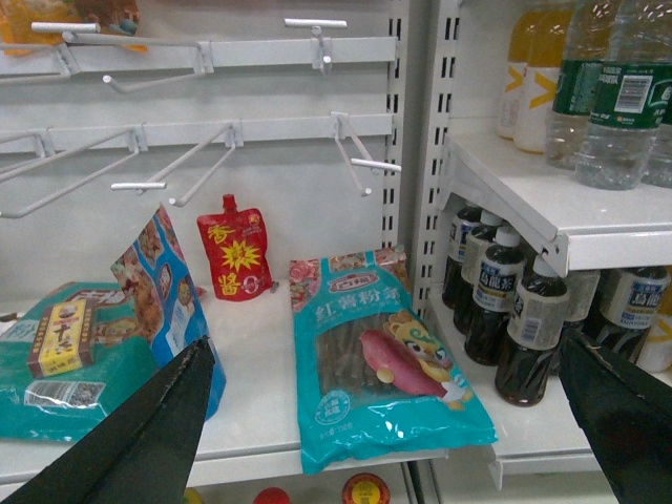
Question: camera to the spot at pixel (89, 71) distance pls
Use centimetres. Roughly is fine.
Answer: 55

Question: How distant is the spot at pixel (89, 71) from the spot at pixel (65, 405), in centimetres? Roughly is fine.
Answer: 42

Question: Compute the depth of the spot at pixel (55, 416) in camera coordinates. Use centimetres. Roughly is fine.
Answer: 44

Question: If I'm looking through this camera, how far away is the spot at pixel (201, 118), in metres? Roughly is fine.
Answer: 0.60

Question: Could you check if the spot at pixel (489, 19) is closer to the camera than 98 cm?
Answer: yes

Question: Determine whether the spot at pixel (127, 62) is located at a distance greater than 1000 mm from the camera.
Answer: no

